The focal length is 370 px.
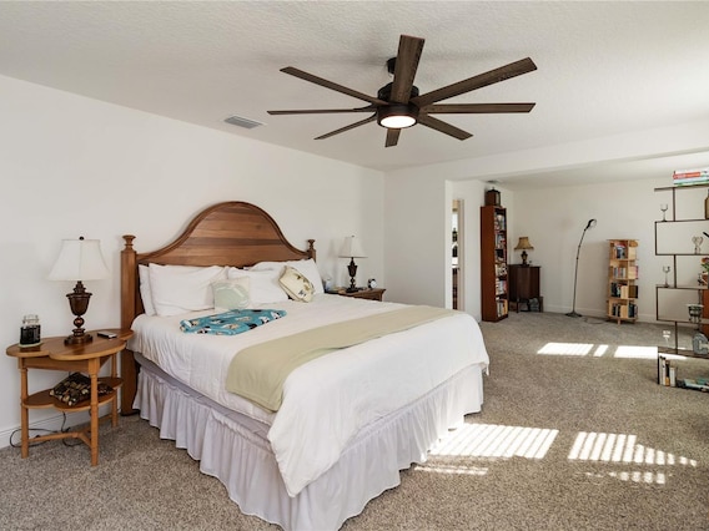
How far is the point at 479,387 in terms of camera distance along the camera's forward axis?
9.54 feet

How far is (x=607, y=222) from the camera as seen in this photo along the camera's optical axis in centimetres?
651

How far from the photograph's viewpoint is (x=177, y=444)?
7.66 feet

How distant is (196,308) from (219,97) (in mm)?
1621

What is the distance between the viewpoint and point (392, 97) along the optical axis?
2.03 meters

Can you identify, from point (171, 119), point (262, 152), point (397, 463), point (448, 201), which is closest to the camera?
point (397, 463)

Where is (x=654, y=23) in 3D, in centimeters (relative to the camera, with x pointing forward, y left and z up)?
(192, -152, 123)

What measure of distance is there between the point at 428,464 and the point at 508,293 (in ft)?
17.8

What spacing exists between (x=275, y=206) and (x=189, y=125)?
1159mm

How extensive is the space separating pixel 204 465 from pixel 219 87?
245 cm

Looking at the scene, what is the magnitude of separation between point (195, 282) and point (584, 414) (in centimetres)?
319

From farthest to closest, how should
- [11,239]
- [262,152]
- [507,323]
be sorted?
[507,323] > [262,152] > [11,239]

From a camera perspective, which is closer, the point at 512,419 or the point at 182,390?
the point at 182,390

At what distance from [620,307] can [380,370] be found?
585 centimetres

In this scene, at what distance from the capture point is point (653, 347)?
4659mm

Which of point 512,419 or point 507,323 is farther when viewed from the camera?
point 507,323

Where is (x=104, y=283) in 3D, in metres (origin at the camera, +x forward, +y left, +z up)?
(2.86, 1.94, -0.14)

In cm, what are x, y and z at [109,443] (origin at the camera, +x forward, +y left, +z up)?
(241, 160, -116)

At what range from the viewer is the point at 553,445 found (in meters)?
2.41

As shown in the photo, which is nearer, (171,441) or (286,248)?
(171,441)

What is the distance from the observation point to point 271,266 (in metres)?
3.75

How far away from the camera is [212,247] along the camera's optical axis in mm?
3427

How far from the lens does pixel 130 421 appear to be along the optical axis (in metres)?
2.72
